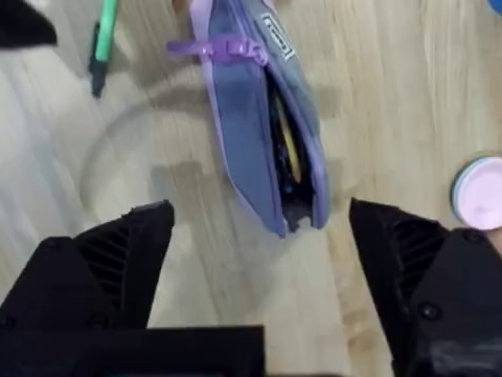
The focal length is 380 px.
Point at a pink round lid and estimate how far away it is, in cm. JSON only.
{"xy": [488, 194], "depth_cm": 42.0}
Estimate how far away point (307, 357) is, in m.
0.452
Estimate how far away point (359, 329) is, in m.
0.452
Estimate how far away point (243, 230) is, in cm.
40.1
